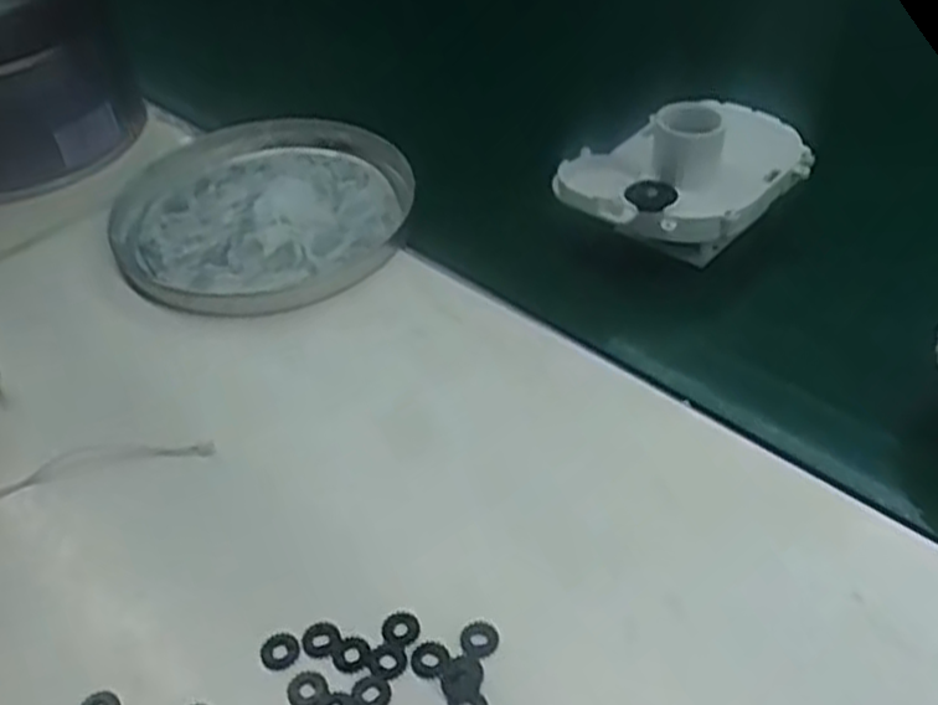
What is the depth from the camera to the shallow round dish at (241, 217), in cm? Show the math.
Opposite edges: (110, 248), (413, 186)
True size across the view ≈ 13.9 cm
Size in the image = √((413 - 110)² + (248 - 186)²) = 309 px
Focal length ≈ 940 px
Distance = focal length · true size / size in the image = 940 · 13.9 / 309 = 42.3 cm
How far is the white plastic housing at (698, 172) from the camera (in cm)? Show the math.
Opposite edges: (552, 185), (813, 156)
True size across the view ≈ 10.6 cm
Size in the image = √((813 - 552)² + (185 - 156)²) = 263 px
Distance = focal length · true size / size in the image = 940 · 10.6 / 263 = 37.9 cm
